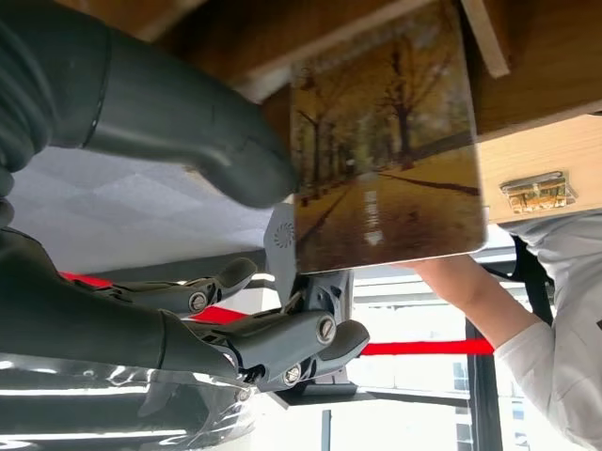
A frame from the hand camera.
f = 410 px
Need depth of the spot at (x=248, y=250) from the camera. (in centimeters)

336.6 cm

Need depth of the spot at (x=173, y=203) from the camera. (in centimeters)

250.4 cm

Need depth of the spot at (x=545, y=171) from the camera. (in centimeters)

40.5 cm

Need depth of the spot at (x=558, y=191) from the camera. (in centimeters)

42.7 cm

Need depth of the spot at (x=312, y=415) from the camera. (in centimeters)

343.2 cm

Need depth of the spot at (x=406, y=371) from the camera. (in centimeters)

334.2 cm

